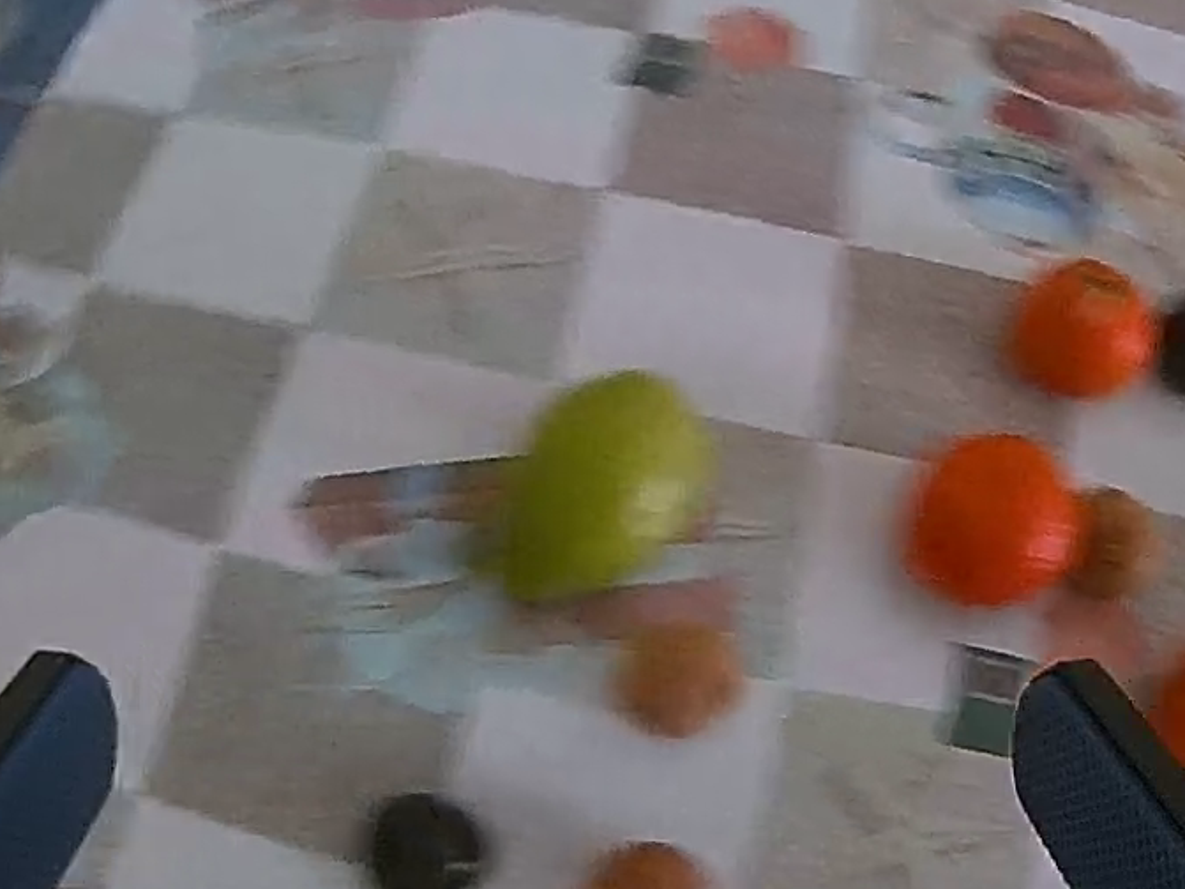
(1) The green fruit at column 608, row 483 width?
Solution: approximately 52 millimetres
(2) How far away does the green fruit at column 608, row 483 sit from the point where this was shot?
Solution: approximately 222 millimetres
